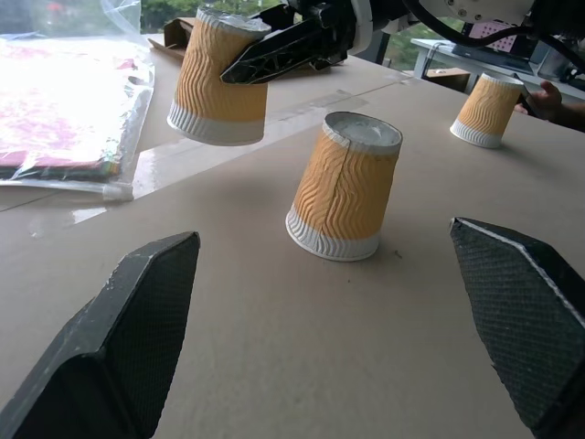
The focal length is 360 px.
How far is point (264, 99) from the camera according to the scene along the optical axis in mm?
270

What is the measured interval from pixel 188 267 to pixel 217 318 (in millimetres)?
103

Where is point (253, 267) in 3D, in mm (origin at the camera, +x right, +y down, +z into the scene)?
(-25, 29, 221)

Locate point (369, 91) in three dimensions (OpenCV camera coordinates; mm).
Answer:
(119, -205, 572)

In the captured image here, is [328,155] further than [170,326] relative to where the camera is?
Yes

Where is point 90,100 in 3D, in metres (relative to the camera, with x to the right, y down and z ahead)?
(-0.191, -0.113, 0.336)

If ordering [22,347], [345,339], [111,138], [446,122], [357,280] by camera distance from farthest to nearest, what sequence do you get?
[446,122]
[111,138]
[357,280]
[345,339]
[22,347]

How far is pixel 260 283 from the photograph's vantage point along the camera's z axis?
8.31 inches

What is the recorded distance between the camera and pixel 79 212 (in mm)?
232

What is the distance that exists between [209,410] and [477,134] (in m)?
0.46

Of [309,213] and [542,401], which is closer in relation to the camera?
[542,401]

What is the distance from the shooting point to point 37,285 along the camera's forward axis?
0.588ft

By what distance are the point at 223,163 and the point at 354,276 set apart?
15.5 centimetres

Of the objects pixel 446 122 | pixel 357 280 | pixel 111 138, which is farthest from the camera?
pixel 446 122

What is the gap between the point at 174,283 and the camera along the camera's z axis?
81mm

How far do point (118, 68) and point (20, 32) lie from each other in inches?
4.91

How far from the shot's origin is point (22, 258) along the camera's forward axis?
19.2cm

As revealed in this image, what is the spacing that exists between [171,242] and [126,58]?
1.497ft

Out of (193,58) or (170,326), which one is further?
(193,58)

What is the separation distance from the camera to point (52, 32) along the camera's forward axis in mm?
434

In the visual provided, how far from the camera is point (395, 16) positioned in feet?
0.83

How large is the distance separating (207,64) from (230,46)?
0.02 meters

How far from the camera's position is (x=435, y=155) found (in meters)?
0.41
